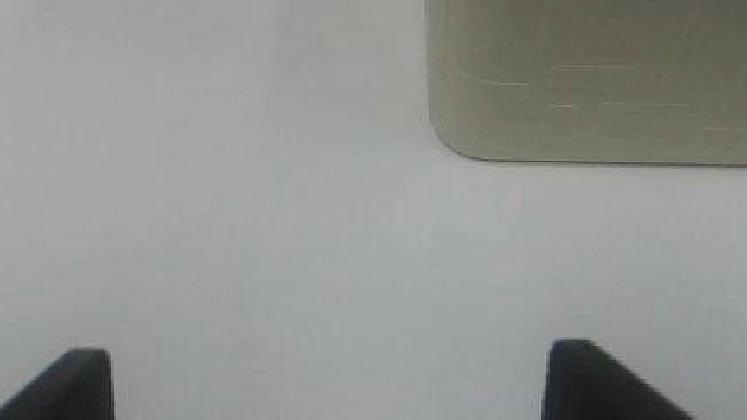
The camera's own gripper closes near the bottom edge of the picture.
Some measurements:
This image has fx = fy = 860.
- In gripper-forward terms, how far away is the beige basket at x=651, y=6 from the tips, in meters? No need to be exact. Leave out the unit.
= 0.24
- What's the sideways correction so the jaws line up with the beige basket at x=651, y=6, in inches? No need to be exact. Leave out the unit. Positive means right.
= 5
